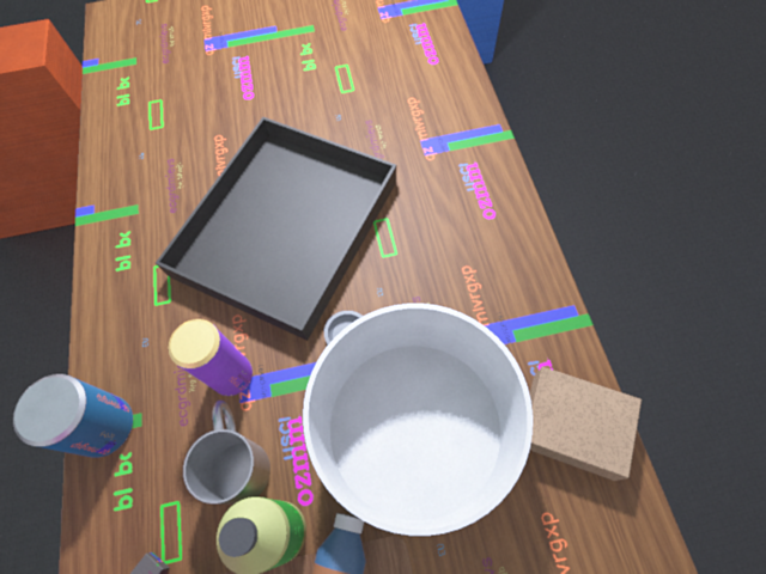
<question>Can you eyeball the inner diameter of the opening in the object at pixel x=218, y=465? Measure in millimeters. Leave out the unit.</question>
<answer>68</answer>
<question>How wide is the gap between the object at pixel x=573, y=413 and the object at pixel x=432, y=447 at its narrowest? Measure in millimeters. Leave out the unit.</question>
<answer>12</answer>
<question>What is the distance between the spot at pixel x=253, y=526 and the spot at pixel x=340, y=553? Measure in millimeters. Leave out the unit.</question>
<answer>122</answer>
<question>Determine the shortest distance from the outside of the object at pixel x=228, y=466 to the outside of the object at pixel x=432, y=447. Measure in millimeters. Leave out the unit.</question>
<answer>62</answer>
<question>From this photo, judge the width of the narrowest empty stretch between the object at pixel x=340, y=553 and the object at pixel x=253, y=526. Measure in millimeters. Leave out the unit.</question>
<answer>20</answer>
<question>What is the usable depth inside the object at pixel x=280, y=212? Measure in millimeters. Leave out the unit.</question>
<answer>37</answer>
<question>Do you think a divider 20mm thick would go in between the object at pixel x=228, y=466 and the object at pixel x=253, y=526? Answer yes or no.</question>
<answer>No</answer>
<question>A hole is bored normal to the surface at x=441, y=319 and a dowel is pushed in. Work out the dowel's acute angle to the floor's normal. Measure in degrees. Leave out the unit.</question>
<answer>87</answer>
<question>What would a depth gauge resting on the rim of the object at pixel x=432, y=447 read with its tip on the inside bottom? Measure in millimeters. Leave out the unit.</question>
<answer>111</answer>
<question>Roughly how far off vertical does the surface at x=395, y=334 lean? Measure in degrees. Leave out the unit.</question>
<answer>4</answer>
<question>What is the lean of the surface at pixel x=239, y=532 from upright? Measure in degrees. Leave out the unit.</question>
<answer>90</answer>
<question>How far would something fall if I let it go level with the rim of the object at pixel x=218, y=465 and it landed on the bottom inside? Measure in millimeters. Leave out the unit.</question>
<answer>78</answer>
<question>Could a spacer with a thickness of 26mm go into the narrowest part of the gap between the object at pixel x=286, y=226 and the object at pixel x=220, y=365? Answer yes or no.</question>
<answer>Yes</answer>
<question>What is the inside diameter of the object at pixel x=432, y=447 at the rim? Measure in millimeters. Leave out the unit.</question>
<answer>217</answer>
